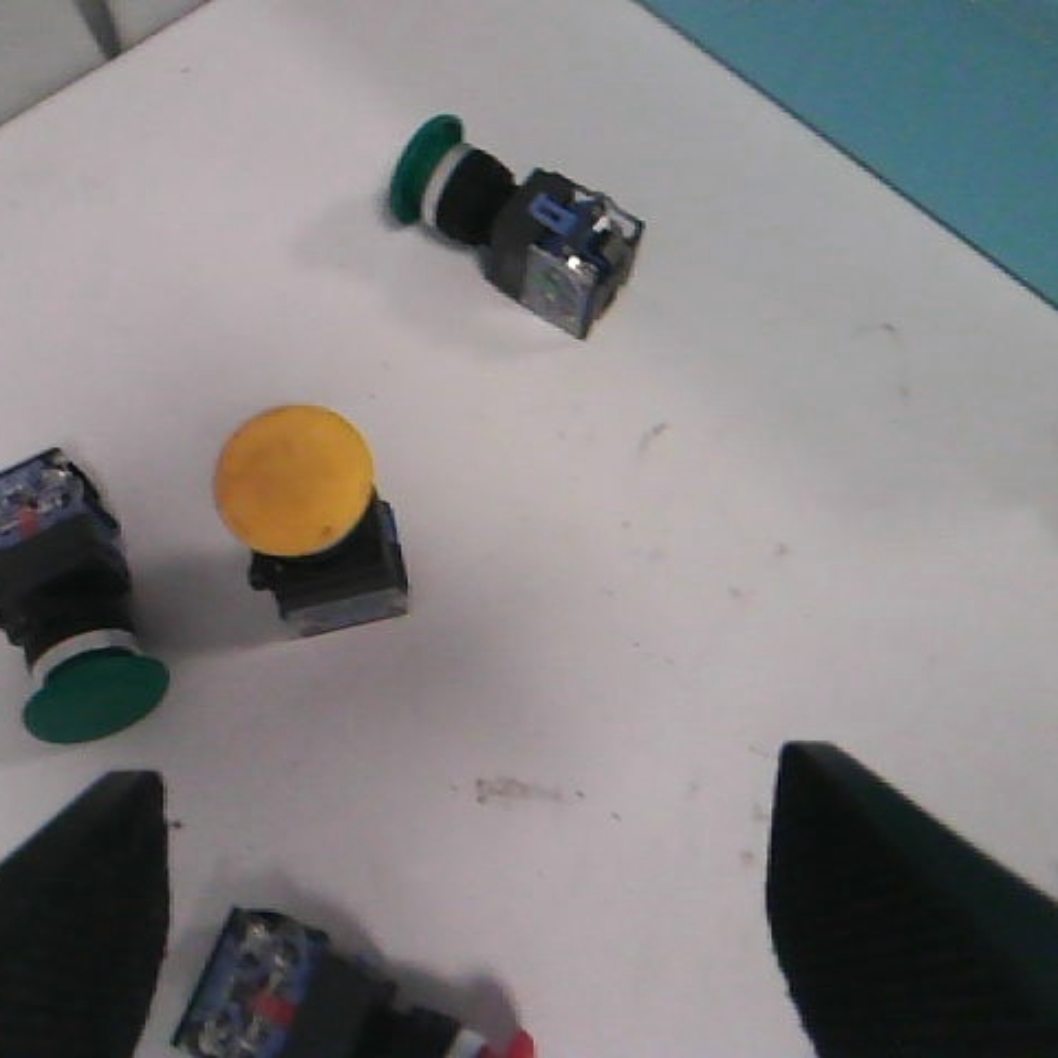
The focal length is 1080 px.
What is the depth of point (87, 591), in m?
0.300
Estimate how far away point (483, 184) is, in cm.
34.5
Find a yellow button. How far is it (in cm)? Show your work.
Pixel: (294, 474)
Edges: (214, 481), (373, 481)
Apparent size = 373 - 214 = 159 px
Real size ≈ 3.5 cm
Depth = focal length × real size / apparent size = 1080 × 3.5 / 159 = 23.8 cm
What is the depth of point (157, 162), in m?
0.397
